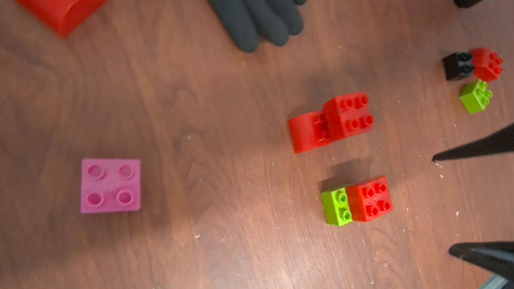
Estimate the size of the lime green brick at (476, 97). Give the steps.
True size ≈ 4.2 cm
Edges: (469, 83), (483, 109)
Size in pixels = √((483 − 469)² + (109 − 83)²) = 30 px
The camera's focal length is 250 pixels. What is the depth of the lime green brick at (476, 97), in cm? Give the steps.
Distance from the camera = focal length × true size ÷ size in pixels = 250 × 4.2 ÷ 30 = 35.0 cm
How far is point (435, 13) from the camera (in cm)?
36.2
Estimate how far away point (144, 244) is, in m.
0.18
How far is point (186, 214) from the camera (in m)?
0.19
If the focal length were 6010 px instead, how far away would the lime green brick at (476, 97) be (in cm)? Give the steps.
Distance from the camera = focal length × true size ÷ size in pixels = 6010 × 4.2 ÷ 30 = 841.4 cm
